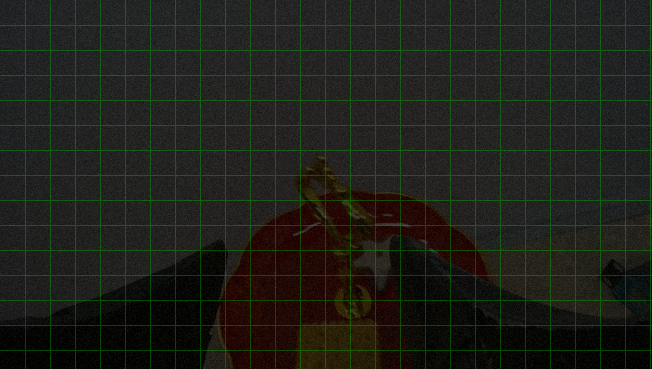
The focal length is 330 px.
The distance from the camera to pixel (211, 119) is 33 centimeters.
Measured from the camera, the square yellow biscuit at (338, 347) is 18 centimeters away.
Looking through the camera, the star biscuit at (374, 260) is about 22 centimeters away.
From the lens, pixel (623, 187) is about 47 centimeters away.
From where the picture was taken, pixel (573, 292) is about 40 centimeters away.
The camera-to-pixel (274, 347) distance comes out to 19 centimeters.
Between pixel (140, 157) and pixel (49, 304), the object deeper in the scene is pixel (49, 304).
